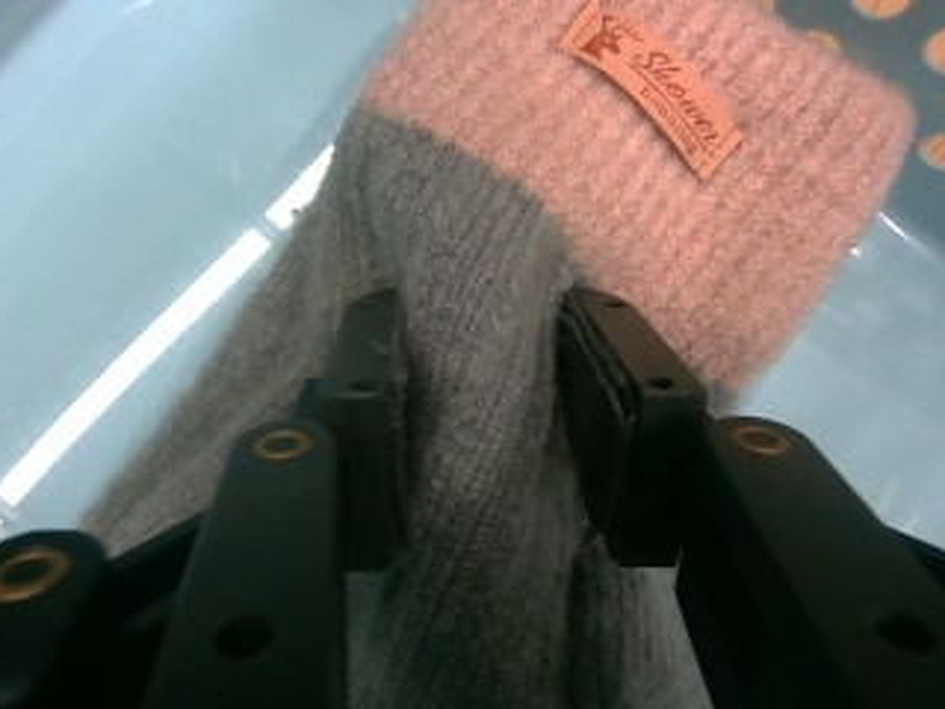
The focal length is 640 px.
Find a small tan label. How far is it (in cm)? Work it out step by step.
Location: (654, 69)
Edge pixels: (636, 102), (681, 55)
Span in the image = √((681 − 636)² + (102 − 55)²) = 65 px
Actual span ≈ 1.0 cm
Distance from the camera = focal length × actual span ÷ span in the image = 640 × 1.0 ÷ 65 = 9.8 cm
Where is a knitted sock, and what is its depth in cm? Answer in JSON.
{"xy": [468, 488], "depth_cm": 8.8}
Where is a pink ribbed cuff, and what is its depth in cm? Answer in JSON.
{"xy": [686, 190], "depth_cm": 10.1}
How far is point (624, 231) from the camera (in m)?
0.100
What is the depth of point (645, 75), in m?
0.100
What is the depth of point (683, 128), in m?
0.100
